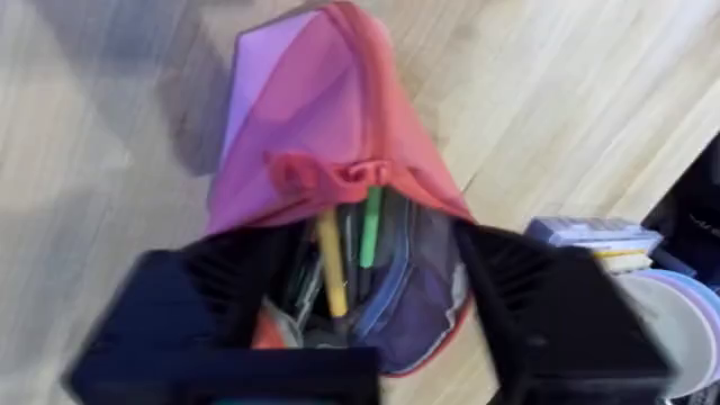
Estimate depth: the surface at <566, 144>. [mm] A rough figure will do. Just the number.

351

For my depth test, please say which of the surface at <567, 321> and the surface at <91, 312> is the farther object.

surface at <91, 312>

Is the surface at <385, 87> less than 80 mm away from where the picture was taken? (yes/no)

No.

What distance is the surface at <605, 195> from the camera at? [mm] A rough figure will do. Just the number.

427

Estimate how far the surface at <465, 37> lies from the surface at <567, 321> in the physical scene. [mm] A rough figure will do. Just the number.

177

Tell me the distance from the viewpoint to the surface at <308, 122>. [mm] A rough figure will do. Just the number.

180

